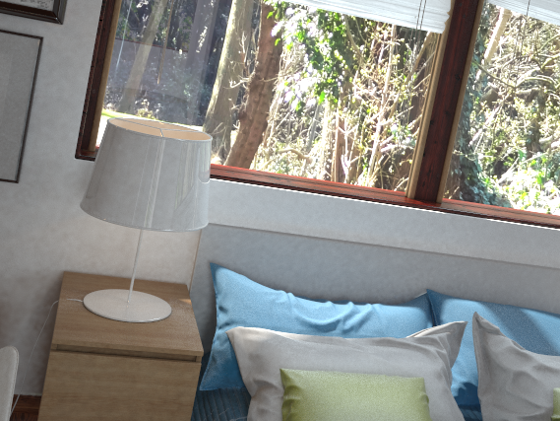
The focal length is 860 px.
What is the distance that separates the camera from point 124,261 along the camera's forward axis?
3.17 metres

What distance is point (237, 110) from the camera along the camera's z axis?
10.7 ft

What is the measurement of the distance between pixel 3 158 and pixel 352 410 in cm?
142

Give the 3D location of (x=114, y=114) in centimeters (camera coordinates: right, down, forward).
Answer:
(-60, -35, 318)

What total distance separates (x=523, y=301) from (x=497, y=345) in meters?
0.55

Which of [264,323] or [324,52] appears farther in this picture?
[324,52]

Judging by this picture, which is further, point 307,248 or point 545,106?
point 545,106

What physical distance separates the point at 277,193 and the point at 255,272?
11.8 inches

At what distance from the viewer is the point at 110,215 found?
2.64 m

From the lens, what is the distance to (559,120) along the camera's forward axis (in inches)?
138

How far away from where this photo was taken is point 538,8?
3346mm

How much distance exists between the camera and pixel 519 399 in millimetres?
2887

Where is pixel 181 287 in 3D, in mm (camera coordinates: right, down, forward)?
(-346, 268, 3167)

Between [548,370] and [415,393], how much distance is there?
1.79 feet

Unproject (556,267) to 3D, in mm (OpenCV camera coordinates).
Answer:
(1144, 238, 3520)

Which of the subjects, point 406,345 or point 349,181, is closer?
point 406,345

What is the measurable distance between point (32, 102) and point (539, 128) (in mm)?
1994

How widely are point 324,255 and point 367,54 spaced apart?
2.59 feet

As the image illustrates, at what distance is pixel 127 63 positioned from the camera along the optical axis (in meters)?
3.14

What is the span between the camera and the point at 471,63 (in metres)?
3.38

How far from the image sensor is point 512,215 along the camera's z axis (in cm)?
351

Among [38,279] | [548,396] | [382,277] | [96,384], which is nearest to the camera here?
[96,384]

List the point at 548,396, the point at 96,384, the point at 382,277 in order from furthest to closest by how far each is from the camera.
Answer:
the point at 382,277 > the point at 548,396 > the point at 96,384
